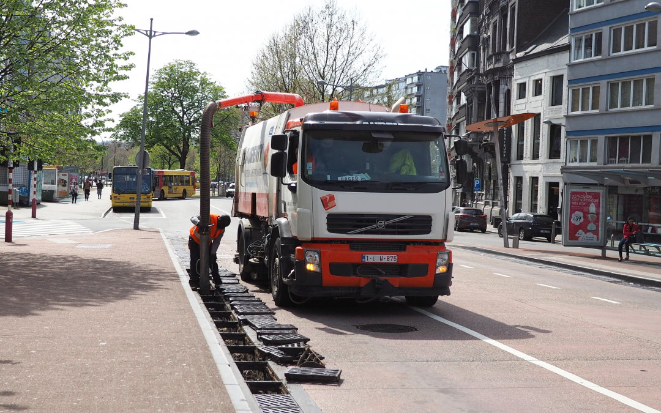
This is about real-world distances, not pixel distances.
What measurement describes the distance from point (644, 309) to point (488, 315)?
372cm

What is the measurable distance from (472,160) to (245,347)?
4747cm

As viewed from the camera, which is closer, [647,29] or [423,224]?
[423,224]

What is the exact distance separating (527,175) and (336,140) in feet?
127

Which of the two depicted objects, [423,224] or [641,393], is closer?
[641,393]

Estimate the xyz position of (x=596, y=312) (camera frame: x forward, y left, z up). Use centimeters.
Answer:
(1174, -420, -168)

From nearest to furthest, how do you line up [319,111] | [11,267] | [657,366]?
[657,366] < [319,111] < [11,267]

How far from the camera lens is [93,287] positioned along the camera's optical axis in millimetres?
11891

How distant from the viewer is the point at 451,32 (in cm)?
7319

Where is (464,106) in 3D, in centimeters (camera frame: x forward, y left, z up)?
(5950, -1075, 799)

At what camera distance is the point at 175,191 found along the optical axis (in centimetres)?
7050

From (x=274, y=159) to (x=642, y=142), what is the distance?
3211cm

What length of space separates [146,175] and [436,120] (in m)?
45.1

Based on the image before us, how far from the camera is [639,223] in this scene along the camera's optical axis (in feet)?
107

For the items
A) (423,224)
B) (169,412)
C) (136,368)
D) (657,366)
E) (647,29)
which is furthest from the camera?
(647,29)

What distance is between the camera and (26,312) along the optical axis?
29.9ft

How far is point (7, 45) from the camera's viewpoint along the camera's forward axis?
16266 mm

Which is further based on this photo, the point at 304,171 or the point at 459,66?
the point at 459,66

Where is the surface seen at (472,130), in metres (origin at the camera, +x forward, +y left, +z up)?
(29.53, -5.63, 3.04)

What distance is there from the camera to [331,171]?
33.4ft

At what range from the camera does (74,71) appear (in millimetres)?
17094

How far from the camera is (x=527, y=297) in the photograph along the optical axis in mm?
13391

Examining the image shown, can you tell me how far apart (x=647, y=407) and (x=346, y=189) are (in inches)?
200
